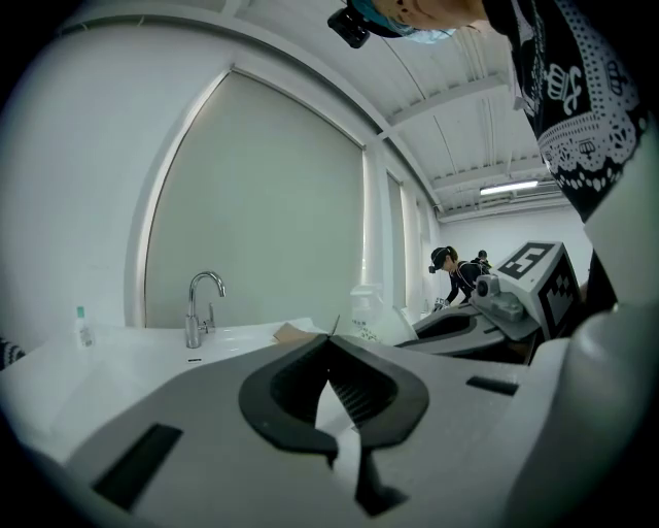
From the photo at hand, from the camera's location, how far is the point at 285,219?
0.934 meters

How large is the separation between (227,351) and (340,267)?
96.7 centimetres

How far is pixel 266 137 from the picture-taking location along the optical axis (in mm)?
839

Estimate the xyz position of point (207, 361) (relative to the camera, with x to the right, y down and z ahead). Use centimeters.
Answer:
(-37.7, 31.4, 36.0)

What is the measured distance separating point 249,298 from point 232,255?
0.243 metres

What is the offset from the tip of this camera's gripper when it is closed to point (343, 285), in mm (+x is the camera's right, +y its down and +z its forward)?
(119, 144, 1155)

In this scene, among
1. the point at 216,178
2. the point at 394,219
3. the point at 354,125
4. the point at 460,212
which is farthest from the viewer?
the point at 460,212

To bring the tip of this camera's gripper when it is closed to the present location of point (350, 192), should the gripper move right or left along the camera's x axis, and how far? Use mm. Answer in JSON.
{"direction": "right", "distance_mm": 211}

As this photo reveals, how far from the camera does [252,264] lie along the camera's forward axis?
77.9 centimetres

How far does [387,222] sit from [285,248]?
1143 millimetres

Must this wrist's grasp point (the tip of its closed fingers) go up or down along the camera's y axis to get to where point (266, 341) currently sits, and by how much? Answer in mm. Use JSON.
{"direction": "down", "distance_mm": 263}

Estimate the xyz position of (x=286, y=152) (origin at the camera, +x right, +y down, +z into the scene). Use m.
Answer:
(-0.294, -0.780, 0.950)

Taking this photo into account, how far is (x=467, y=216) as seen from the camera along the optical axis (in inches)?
92.58

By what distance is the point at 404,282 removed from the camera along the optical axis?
84.30 inches

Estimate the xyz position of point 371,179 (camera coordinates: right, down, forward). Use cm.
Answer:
(46.8, -88.6, 153.7)

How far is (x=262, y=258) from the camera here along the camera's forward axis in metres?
0.816

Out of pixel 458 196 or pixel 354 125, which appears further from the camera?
pixel 458 196

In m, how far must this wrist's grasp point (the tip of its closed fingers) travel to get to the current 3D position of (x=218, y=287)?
0.445

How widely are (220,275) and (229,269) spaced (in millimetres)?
51

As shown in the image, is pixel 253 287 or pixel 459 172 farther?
pixel 459 172

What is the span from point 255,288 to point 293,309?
28.2 cm

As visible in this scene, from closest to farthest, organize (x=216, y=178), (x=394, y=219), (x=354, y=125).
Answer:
1. (x=216, y=178)
2. (x=354, y=125)
3. (x=394, y=219)

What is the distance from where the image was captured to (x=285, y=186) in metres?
0.940

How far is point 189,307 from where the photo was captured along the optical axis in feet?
1.294

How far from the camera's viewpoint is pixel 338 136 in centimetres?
136.9

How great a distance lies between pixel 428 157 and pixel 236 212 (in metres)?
2.925
